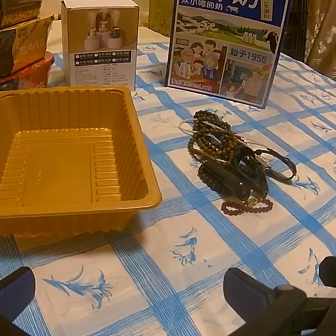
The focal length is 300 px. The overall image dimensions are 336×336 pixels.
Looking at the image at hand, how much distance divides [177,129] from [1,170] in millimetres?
284

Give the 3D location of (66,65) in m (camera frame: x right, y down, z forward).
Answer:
(-0.185, -0.198, 0.527)

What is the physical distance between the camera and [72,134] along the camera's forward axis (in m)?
0.450

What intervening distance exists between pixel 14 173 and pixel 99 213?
0.547ft

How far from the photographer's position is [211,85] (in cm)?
62.6

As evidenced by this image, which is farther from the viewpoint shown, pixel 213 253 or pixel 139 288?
pixel 213 253

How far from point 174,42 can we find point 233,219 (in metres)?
0.399

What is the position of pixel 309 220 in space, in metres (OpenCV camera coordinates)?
(0.192, 0.066, 0.369)

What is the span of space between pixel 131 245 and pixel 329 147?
45.4 centimetres

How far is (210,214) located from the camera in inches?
14.02

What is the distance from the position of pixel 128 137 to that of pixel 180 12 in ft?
1.075

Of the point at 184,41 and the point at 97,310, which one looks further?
the point at 184,41

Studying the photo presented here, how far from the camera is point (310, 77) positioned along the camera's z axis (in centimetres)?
91.9

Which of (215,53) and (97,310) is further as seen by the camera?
(215,53)

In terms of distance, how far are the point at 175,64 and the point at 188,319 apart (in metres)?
0.510

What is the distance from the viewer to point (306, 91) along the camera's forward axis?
0.788 m

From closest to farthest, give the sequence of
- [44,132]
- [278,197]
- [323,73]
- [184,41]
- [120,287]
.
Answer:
[120,287] < [278,197] < [44,132] < [184,41] < [323,73]

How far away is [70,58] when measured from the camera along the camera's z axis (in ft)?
1.675

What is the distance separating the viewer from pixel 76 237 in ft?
0.983

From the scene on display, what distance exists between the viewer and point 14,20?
15.76 inches

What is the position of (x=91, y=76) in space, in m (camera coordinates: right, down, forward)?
(-0.144, -0.179, 0.549)

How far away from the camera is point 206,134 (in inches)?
19.09

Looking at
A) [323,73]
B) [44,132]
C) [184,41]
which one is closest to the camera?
[44,132]
